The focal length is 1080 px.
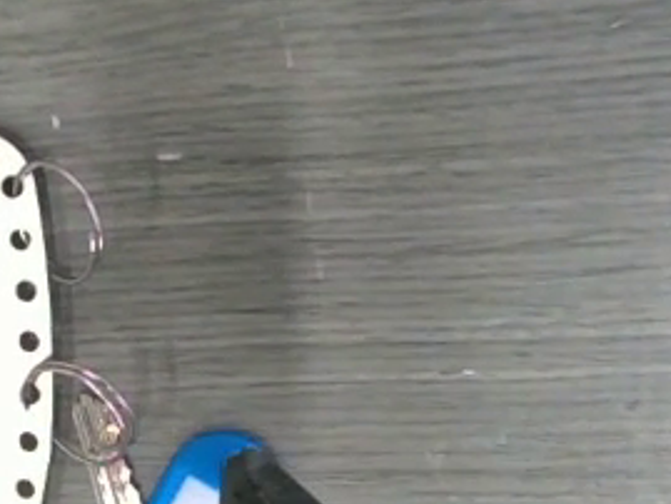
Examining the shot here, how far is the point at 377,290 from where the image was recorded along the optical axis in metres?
0.194

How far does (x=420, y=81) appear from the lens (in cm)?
19.0

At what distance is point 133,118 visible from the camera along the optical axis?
0.628 feet

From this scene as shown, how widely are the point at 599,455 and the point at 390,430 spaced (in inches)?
1.39

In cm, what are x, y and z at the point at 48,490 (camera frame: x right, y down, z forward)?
(-5.5, 4.6, 20.0)

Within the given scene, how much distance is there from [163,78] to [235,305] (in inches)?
1.66

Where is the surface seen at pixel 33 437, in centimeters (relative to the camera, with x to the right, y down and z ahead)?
(-5.8, 3.5, 19.9)

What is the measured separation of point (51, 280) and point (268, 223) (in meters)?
0.041

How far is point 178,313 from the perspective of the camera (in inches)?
7.69

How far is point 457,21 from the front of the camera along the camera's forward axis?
0.618 ft

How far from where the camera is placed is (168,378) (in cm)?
19.7

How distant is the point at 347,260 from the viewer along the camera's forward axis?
193mm

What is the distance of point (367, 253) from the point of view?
0.634 ft

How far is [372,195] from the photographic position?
0.192 meters

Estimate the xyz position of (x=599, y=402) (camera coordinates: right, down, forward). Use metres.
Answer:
(0.044, 0.026, 0.196)

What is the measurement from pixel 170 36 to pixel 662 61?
8.0 centimetres

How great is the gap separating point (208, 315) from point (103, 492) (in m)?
0.040

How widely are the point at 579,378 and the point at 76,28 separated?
106mm
